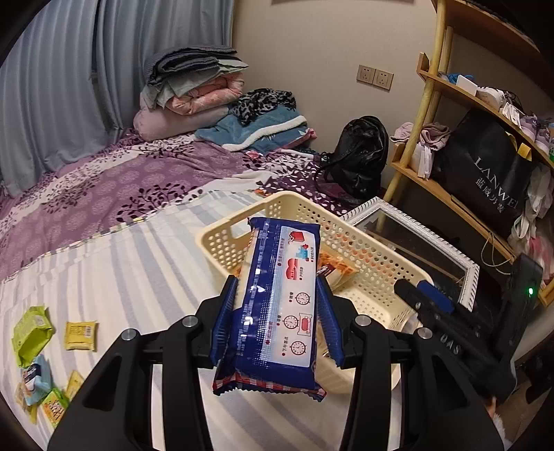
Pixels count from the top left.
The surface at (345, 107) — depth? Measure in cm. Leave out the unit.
86.7

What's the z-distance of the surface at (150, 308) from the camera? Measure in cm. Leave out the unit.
27.6

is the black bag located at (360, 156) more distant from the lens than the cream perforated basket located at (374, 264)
yes

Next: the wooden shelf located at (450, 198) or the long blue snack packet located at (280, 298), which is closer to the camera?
long blue snack packet

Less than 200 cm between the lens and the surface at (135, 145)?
yes

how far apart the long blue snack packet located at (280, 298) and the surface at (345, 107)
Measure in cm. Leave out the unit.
103.5

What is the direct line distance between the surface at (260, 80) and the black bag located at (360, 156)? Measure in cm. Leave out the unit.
93.9

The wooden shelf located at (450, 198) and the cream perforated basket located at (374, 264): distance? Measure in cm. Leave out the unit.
43.3

